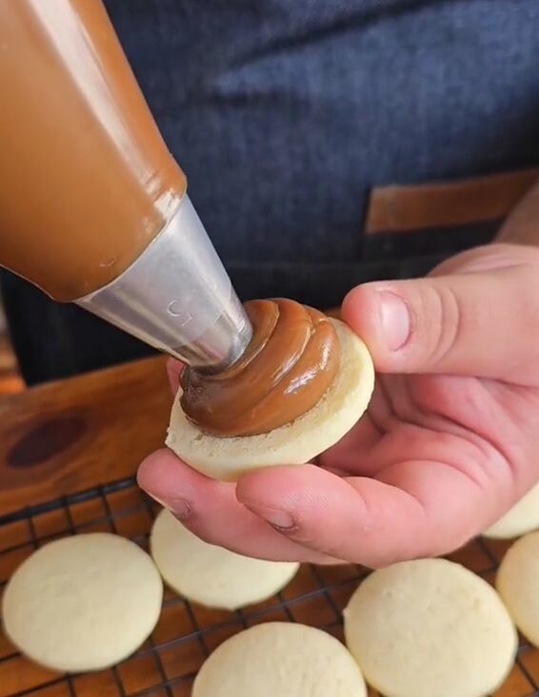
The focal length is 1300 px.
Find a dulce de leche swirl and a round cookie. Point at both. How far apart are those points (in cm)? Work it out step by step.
Dulce de leche swirl: pixel (267, 374), depth ≈ 32.2 cm
Round cookie: pixel (290, 434), depth ≈ 33.3 cm
Gap across the image ≈ 1.7 cm
Depth gap = 33.3 - 32.2 = 1.1 cm
Distance = √(gap across the image² + depth gap²) = √(1.7² + 1.1²) = 2.0 cm
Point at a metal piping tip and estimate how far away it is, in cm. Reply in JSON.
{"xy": [179, 299], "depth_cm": 28.2}
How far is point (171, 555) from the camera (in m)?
0.426
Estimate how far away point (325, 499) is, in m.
0.337
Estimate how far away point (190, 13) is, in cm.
43.3
